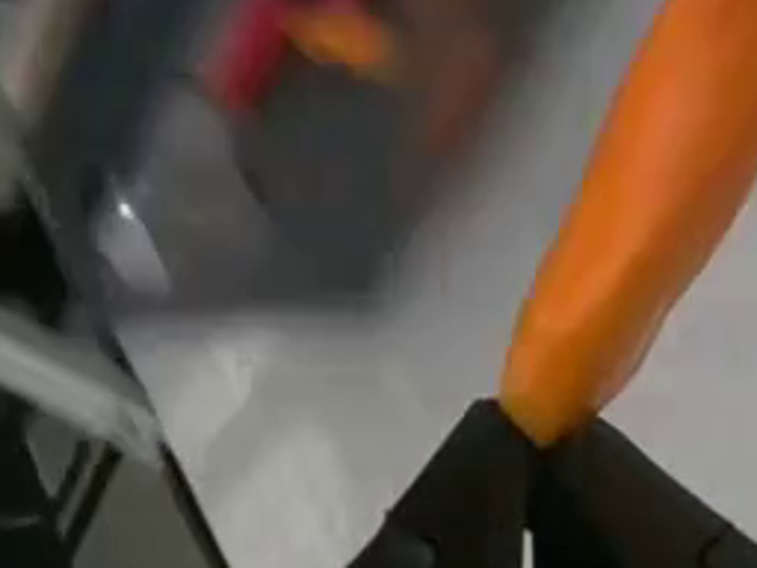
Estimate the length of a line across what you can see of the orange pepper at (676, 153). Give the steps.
Real size: about 1.6 cm
Edges: (605, 118), (749, 189)
Apparent size = sqrt((749 - 605)^2 + (189 - 118)^2) = 161 px
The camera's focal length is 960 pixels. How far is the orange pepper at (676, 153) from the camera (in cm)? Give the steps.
Distance = focal length * real size / apparent size = 960 * 1.6 / 161 = 9.5 cm
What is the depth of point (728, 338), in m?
0.216
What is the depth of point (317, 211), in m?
0.322
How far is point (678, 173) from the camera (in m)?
0.092
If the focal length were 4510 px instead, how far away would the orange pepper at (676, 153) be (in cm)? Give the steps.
Distance = focal length * real size / apparent size = 4510 * 1.6 / 161 = 44.8 cm
